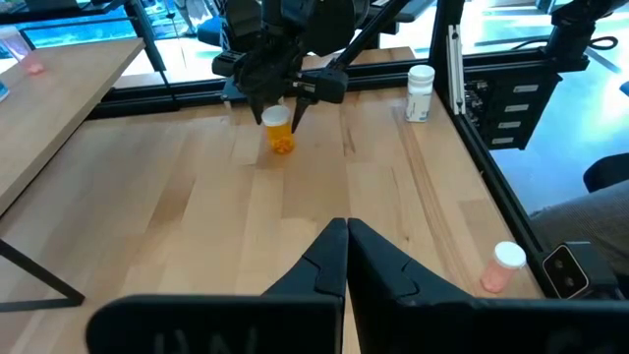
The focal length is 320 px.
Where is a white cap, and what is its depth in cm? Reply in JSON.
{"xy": [509, 255], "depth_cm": 29.5}
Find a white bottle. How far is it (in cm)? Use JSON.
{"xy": [420, 73], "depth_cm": 50.1}
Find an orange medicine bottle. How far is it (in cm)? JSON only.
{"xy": [276, 114], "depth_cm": 48.3}
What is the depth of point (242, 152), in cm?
53.3
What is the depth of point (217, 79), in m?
0.674
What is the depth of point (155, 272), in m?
0.389
